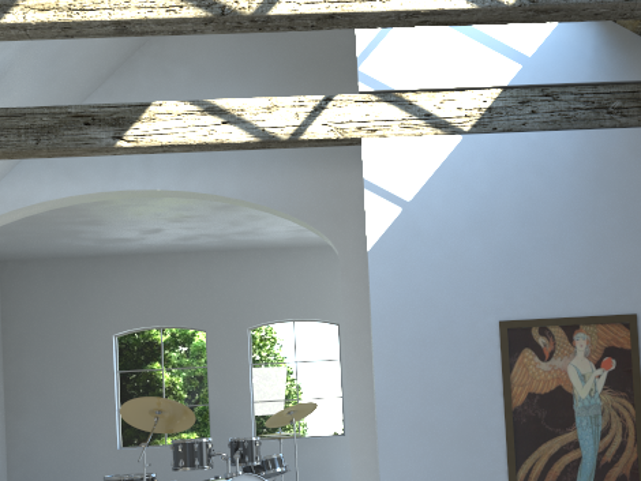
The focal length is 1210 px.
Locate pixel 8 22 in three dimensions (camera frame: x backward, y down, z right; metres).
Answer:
(-4.57, -0.77, -1.10)

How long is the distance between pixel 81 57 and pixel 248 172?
47.2 inches

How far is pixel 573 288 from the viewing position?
631 centimetres

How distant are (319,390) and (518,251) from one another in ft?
22.0

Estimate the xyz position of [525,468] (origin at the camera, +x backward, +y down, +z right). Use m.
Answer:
(-6.18, 1.19, 1.07)

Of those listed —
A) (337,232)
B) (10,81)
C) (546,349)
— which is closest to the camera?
(546,349)

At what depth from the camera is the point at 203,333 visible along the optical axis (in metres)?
12.9

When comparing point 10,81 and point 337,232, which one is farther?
point 337,232

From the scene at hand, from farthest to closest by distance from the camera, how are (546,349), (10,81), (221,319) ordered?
(221,319) > (10,81) > (546,349)

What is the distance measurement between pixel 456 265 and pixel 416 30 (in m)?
1.27

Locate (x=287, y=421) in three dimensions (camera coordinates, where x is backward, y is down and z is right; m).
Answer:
(-11.06, 1.66, -0.31)

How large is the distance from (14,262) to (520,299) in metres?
7.89

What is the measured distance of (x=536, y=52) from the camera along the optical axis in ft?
21.3

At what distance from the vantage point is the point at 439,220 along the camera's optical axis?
6.39 m

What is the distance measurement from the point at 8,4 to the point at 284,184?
332 centimetres

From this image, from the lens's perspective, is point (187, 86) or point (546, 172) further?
point (187, 86)

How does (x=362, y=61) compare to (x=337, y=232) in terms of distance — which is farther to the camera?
(x=337, y=232)

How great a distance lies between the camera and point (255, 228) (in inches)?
454

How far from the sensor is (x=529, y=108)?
6.47 m

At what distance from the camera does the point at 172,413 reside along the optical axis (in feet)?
33.6

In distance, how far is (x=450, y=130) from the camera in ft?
21.2

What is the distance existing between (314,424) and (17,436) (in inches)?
119

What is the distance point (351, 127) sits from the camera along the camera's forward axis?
256 inches
